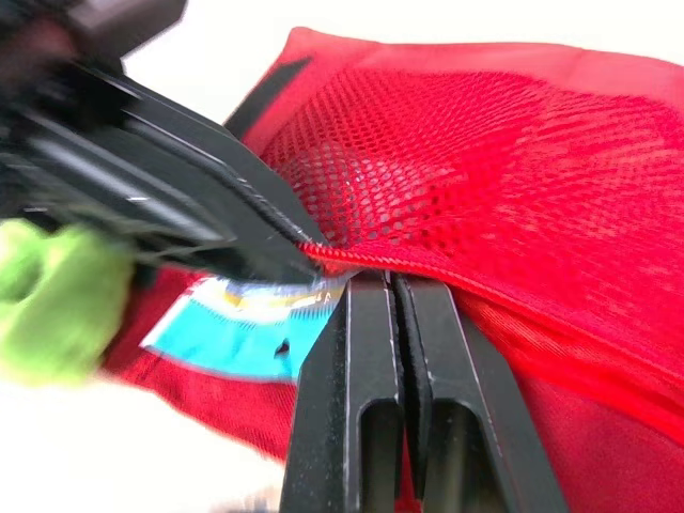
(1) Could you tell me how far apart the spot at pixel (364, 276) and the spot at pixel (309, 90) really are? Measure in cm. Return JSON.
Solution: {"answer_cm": 11.7}
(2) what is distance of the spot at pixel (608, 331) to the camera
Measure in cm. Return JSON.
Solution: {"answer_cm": 8.0}
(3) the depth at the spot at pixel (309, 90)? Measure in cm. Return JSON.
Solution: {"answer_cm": 17.0}
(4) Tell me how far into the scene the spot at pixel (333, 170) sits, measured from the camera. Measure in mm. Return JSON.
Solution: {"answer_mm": 130}
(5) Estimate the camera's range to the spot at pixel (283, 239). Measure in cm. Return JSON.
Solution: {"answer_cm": 9.5}
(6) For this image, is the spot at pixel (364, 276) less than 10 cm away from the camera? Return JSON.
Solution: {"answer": true}
